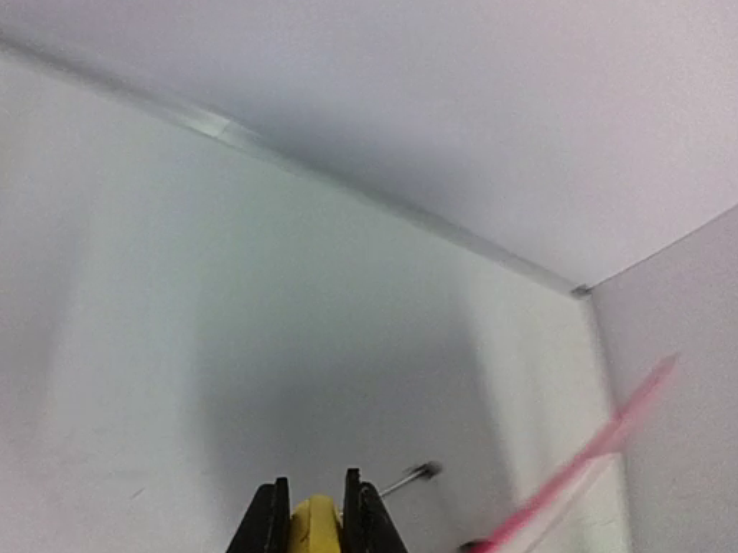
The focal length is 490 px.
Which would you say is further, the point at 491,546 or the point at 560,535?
the point at 560,535

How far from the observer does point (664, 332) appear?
29.04 inches

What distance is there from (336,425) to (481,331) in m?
0.211

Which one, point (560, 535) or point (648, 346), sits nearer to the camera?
point (560, 535)

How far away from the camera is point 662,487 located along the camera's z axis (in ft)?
2.189

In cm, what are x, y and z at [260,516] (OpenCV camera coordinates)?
(-1.8, 4.3, 7.9)

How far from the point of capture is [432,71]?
0.446m

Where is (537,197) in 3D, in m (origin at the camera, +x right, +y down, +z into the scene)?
(0.228, -0.103, 0.626)

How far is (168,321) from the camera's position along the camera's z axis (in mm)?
331

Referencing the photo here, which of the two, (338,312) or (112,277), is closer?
(112,277)

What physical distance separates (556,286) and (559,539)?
33.1 centimetres

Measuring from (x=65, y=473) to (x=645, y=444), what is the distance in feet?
2.519

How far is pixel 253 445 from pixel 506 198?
0.453m

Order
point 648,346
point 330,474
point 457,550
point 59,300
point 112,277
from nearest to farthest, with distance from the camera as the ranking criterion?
point 59,300 < point 112,277 < point 330,474 < point 457,550 < point 648,346

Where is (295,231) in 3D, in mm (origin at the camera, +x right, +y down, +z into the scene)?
(-65, -39, 424)

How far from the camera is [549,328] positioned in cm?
60.0

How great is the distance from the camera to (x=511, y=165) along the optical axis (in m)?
0.571

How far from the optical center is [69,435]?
0.262 metres

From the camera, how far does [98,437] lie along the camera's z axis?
0.894 ft

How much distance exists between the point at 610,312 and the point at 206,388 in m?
0.652

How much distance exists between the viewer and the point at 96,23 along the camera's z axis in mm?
364

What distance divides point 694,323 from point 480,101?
1.770ft

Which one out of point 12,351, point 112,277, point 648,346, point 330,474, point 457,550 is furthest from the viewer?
point 648,346
